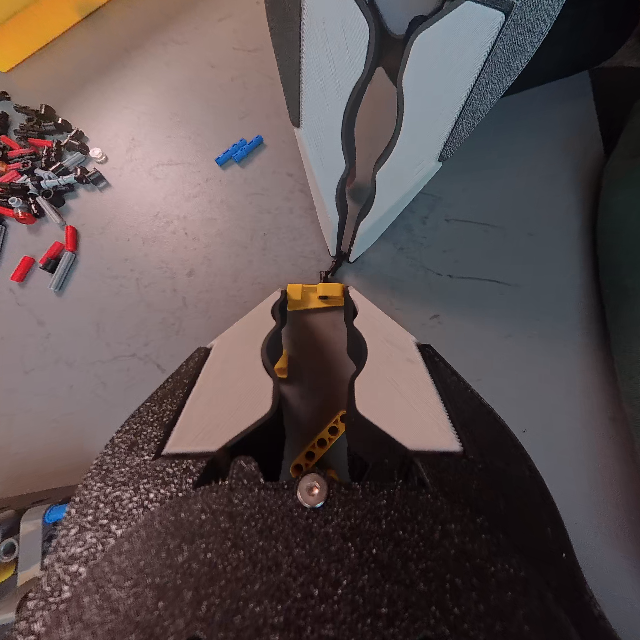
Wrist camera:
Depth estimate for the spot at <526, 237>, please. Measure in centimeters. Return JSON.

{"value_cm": 16.4}

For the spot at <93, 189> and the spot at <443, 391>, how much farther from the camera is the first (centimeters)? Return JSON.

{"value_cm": 9.3}

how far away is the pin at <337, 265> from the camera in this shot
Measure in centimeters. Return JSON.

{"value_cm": 15.7}

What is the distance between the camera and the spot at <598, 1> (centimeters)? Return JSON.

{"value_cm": 17.8}

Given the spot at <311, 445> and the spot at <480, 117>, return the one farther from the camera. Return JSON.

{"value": "spot at <311, 445>"}

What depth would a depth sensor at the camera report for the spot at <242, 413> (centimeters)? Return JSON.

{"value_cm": 7.1}

